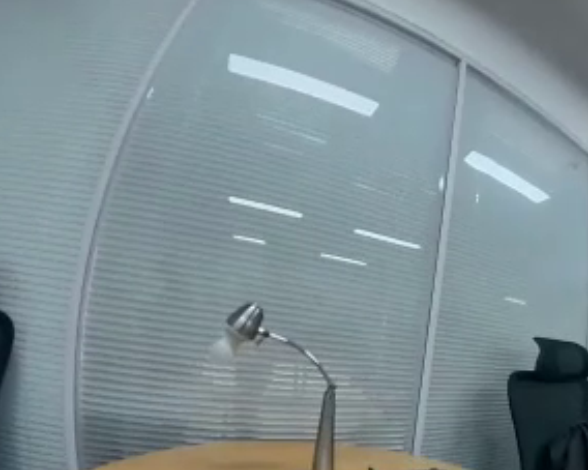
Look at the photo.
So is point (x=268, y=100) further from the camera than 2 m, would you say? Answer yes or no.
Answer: no
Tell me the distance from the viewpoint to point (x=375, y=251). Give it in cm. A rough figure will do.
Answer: I'd estimate 102 cm.
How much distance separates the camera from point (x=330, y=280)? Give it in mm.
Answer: About 973 mm.
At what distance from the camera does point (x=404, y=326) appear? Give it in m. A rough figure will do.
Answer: Around 0.97 m.
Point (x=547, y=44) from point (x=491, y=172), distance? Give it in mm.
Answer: I'd say 1330 mm.
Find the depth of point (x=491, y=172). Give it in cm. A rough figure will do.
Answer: Maybe 118 cm.
